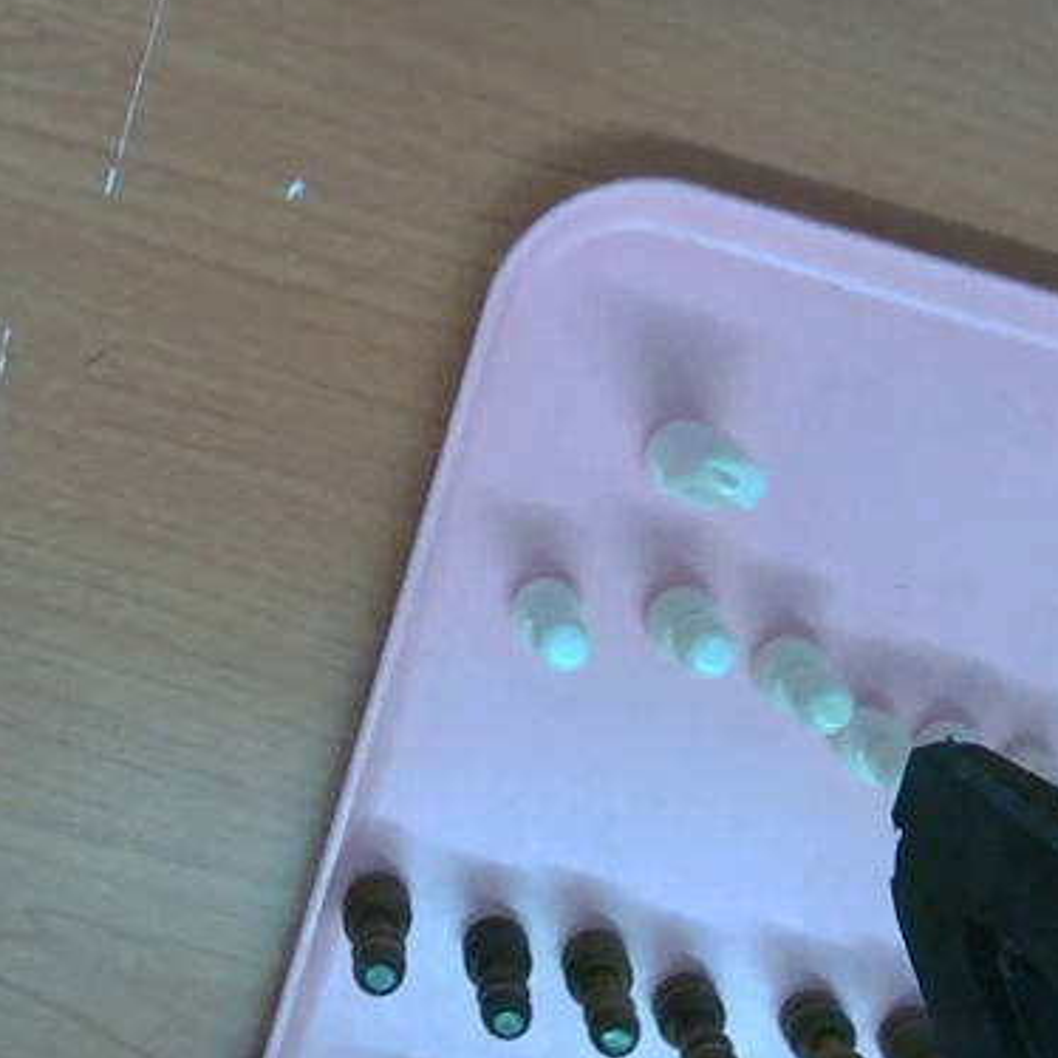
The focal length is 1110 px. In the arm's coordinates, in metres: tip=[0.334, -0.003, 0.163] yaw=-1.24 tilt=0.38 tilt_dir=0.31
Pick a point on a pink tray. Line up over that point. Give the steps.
Pink tray: pixel (946, 420)
Spot straight below the gripper: (388, 533)
Offset right in the picture ~ 0.123 m
Offset up in the picture ~ 0.025 m
Picture right, in the arm's axes = (cos(yaw), sin(yaw)) = (cos(-1.24), sin(-1.24)) = (0.325, -0.946)
Picture up, in the arm's axes = (-sin(yaw), cos(yaw)) = (0.946, 0.325)
Move = offset right * picture right + offset up * picture up = 0.123 * (0.325, -0.946) + 0.025 * (0.946, 0.325) = (0.064, -0.108) m
Goal = tip + move = (0.334, -0.003) + (0.064, -0.108) = (0.398, -0.111) m
Distance to move = sqrt(0.064**2 + (-0.108)**2) = 0.126 m
Lined up to begin with (within 0.02 m)? 0.126 >= 0.02, so no
